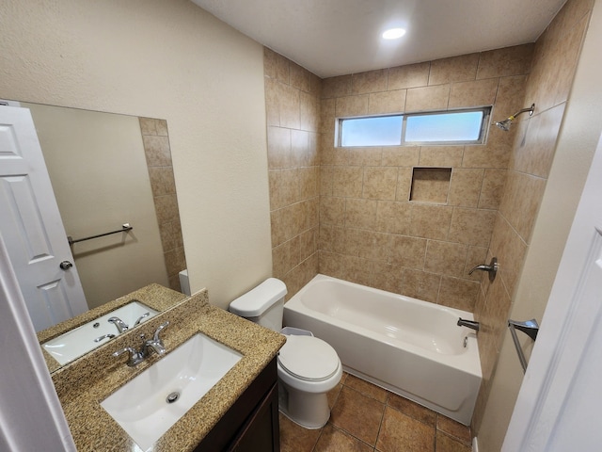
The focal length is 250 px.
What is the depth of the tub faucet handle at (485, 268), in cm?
166.7
